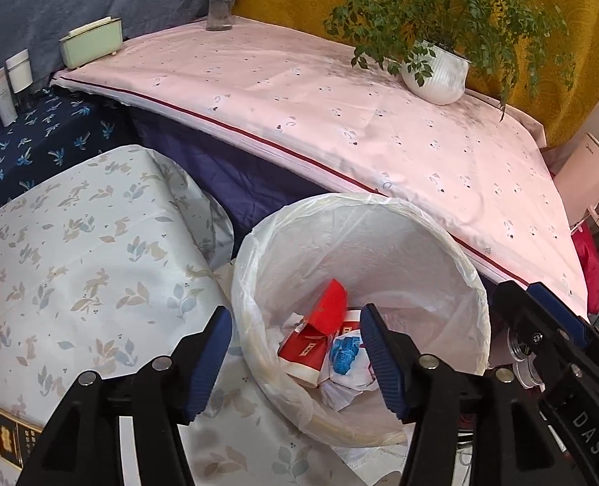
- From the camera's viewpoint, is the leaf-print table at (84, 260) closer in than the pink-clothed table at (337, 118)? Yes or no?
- Yes.
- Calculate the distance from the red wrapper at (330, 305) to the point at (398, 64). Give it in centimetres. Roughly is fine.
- 51 centimeters.
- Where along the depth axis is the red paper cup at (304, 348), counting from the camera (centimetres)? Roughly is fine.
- 36 centimeters.
